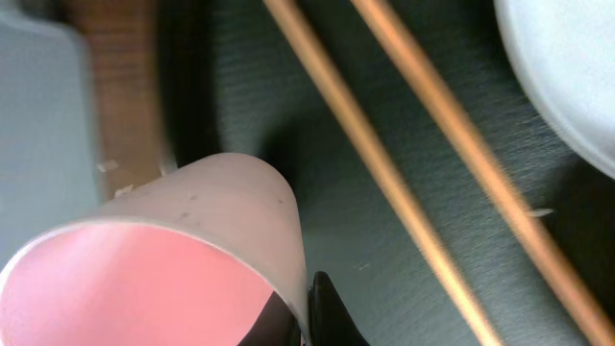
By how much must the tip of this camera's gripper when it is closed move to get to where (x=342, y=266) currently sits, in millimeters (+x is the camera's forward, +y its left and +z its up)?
(69, -20, -15)

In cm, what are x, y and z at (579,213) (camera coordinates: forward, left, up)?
(12.1, -10.8, -1.6)

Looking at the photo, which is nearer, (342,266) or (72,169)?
(342,266)

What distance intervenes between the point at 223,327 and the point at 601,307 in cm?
15.3

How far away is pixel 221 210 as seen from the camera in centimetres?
7.9

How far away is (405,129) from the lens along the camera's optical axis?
13.3 cm

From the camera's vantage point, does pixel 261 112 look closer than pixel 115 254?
No

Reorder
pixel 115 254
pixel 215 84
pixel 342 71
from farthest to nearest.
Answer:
1. pixel 215 84
2. pixel 342 71
3. pixel 115 254

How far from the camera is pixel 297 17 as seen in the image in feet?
0.438

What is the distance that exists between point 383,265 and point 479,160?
6.7 cm

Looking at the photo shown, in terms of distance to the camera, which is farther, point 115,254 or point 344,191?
point 344,191

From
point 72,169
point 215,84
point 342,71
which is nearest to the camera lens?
point 342,71

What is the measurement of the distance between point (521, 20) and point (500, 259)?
9.6 cm

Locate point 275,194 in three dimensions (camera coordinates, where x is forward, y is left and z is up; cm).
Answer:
(11.3, 1.1, -0.8)

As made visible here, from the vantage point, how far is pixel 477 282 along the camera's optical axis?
5.60 inches

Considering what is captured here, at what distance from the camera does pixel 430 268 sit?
0.485ft

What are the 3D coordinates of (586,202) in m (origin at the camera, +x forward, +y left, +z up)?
(0.119, -0.108, -0.011)

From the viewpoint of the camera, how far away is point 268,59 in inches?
5.66

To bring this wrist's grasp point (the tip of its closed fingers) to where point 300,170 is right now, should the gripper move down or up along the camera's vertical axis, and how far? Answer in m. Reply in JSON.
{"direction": "up", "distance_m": 0.036}

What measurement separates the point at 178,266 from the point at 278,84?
9.0 cm

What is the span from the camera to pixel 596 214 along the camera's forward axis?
119 mm

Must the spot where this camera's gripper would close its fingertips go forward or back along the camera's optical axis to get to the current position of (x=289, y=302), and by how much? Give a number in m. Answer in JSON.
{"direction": "back", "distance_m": 0.025}

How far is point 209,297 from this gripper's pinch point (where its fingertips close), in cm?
4.6

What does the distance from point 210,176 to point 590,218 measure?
0.470 feet

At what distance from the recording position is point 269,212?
94 mm

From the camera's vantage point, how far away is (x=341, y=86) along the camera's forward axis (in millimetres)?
136

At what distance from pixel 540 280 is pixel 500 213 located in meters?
0.035
